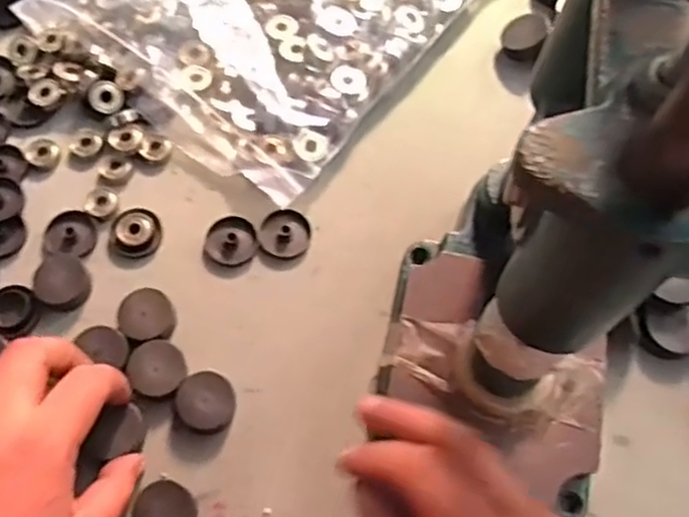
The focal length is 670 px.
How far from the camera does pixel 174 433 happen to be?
36.7 centimetres

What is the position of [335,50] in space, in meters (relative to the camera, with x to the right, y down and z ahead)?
(-0.006, -0.138, 0.445)

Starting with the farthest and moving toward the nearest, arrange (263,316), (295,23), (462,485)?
(295,23), (263,316), (462,485)

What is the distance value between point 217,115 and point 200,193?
57 millimetres

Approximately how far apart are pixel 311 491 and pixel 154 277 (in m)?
0.161

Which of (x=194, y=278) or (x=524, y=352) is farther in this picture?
(x=194, y=278)

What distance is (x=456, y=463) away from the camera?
26.7cm

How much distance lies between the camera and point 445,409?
1.148ft

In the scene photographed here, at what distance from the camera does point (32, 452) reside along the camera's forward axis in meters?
0.274

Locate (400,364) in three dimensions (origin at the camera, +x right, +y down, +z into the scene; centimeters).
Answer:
(3.0, 5.8, 36.1)

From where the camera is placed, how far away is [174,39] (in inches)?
18.29

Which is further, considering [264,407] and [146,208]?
[146,208]

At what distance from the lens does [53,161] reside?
0.433 m

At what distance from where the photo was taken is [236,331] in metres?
0.398

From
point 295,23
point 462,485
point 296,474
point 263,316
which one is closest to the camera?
point 462,485

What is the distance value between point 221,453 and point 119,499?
63 millimetres

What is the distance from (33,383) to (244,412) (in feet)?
0.390

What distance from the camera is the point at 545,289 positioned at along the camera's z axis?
0.249 meters

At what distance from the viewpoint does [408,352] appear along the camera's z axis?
1.196ft

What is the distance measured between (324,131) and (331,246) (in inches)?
3.08

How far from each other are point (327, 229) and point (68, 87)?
0.207 metres

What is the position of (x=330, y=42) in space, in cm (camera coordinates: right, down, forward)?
(-0.9, -14.4, 44.8)

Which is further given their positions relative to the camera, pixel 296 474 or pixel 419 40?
pixel 419 40
